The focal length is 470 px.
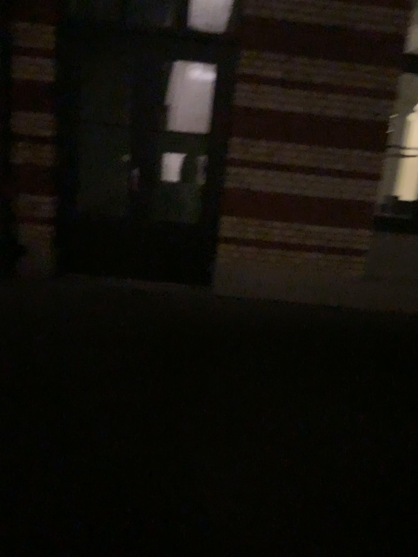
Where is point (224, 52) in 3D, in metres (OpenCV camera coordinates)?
(0.15, -2.12, 4.48)

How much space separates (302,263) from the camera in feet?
15.9

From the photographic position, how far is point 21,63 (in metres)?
4.28

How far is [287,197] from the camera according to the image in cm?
468

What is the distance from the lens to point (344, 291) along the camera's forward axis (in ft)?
16.1

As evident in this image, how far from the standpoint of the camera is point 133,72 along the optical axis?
179 inches

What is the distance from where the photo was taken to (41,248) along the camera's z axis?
187 inches

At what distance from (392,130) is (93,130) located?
295cm

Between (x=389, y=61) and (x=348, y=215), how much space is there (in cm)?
148

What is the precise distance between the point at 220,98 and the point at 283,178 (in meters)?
1.01

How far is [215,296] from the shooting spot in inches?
191

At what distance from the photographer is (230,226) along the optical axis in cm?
474

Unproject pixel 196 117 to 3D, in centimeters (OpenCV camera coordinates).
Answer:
(-12, -156, 471)

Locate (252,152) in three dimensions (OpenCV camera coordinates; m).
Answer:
(0.43, -1.18, 4.57)

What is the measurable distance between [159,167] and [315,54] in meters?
1.84

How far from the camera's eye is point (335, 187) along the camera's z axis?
15.3 feet
